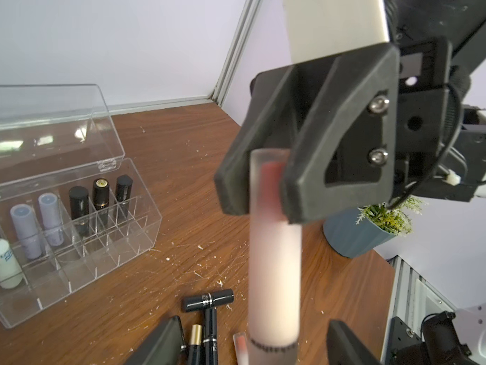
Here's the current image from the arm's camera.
The potted plant located at (358, 229) has a depth from the camera of 48.5 centimetres.
To reach the potted plant located at (358, 229), the hand has to go right.
